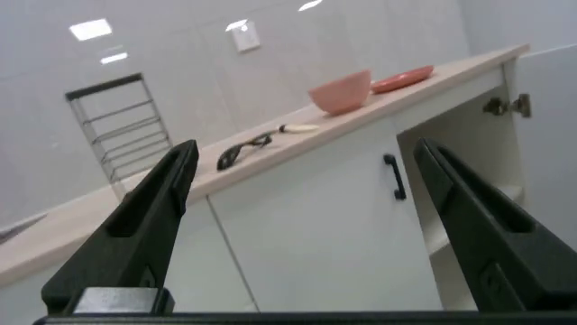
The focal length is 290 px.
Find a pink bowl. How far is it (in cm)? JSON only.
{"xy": [339, 96], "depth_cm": 63.6}
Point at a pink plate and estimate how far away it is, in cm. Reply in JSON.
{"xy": [401, 80], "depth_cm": 72.7}
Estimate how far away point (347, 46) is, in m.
1.231
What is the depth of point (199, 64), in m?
1.030
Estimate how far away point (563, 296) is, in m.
0.065
